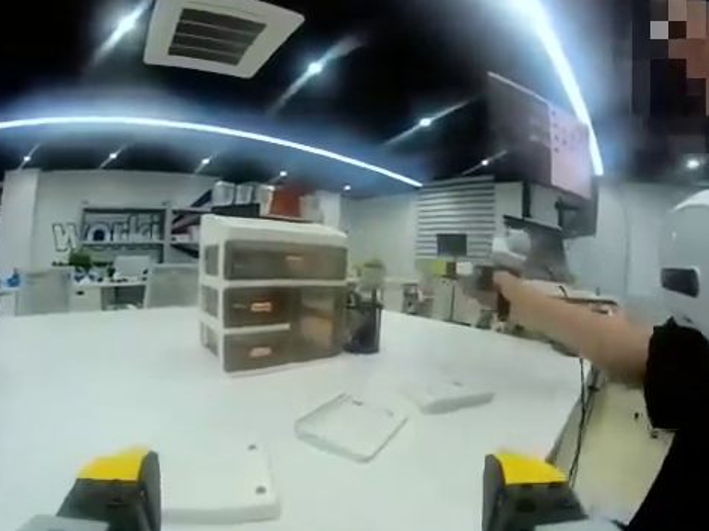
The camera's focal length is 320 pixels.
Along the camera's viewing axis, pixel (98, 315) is 80 cm out.
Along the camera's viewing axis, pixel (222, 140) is 404 cm out.
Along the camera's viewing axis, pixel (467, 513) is 17 cm out.
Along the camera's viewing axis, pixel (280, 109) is 326 cm out.
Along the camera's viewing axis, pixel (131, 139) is 341 cm out.
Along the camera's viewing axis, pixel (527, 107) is 89 cm out.
